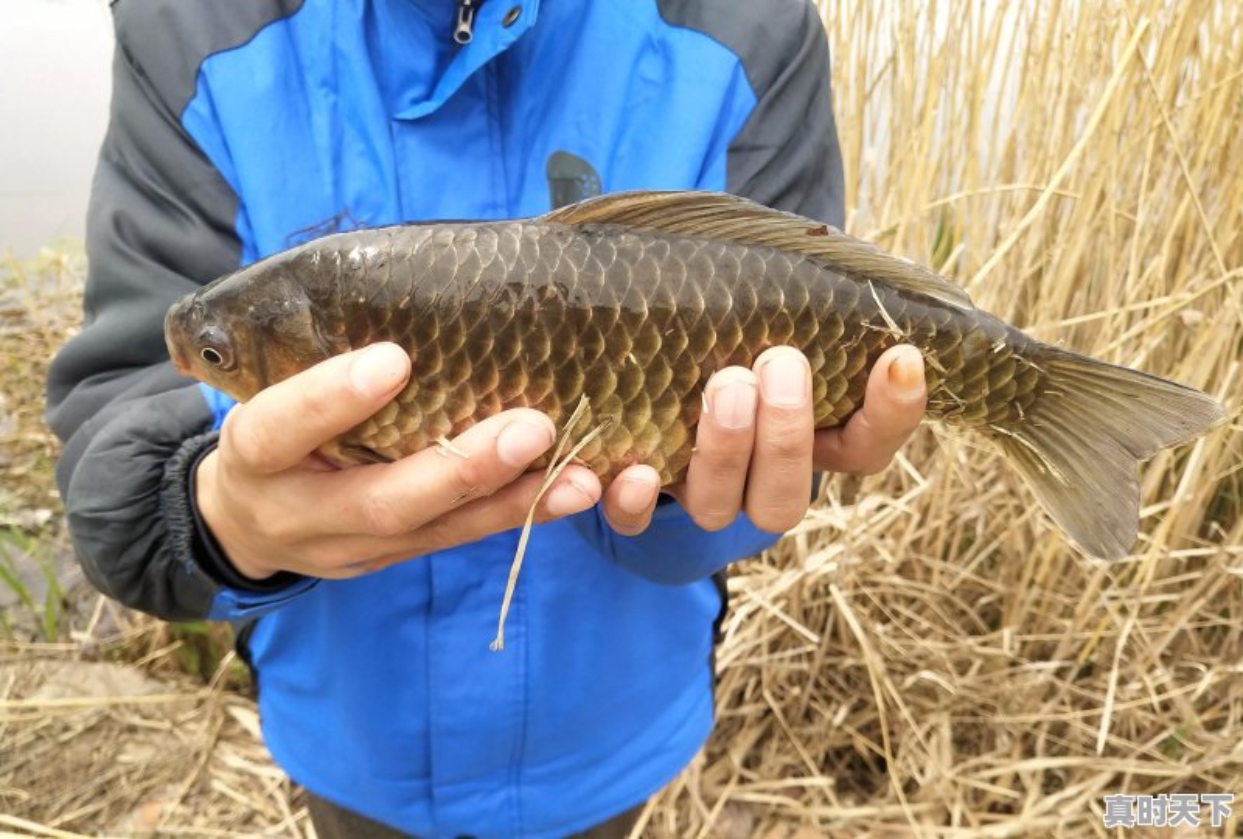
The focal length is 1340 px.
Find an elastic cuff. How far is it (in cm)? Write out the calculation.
Location: (196, 527)
Edges: (171, 457), (241, 591)
Span in pixels = √((241 - 171)² + (591 - 457)²) = 151 px
Actual span ≈ 5.5 cm
Depth = focal length × actual span / span in pixels = 1340 × 5.5 / 151 = 48.8 cm
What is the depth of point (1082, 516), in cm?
48.8
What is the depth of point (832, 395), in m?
0.467
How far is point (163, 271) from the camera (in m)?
0.524
